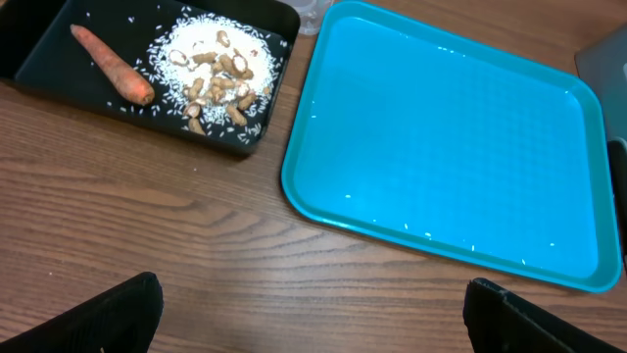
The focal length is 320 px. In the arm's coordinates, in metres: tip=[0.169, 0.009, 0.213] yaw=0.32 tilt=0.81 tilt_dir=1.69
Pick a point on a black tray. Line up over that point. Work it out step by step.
Black tray: pixel (46, 67)
Where the gripper would land: (263, 287)
Error right in the image ≈ -0.237 m
Error up in the image ≈ 0.211 m
Image right, in the arm's axes = (cos(yaw), sin(yaw)) = (cos(0.32), sin(0.32)) = (0.949, 0.315)
Image up, in the arm's axes = (-sin(yaw), cos(yaw)) = (-0.315, 0.949)
Move = error right × image right + error up × image up = -0.237 × (0.949, 0.315) + 0.211 × (-0.315, 0.949) = (-0.291, 0.126) m
New position = tip + move = (0.169, 0.009) + (-0.291, 0.126) = (-0.122, 0.135) m
Distance to move = √((-0.291)² + 0.126²) = 0.317 m
Lined up before moving (within 0.02 m)? 0.317 ≥ 0.02, so no
